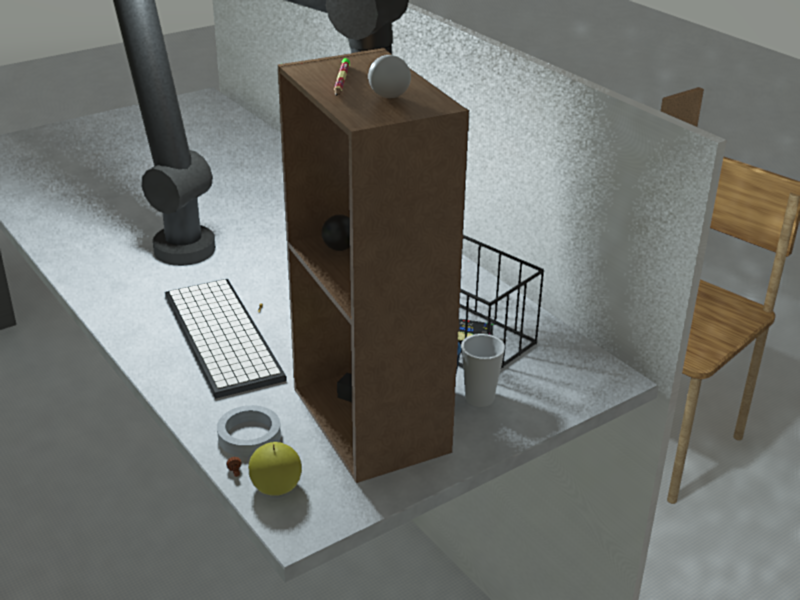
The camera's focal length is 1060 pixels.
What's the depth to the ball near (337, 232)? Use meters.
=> 1.62 metres
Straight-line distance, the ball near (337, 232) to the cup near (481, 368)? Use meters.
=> 0.34 metres
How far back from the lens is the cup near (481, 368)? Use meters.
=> 1.76 metres
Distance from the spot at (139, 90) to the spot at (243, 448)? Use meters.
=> 0.77 metres
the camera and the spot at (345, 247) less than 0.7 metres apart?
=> no
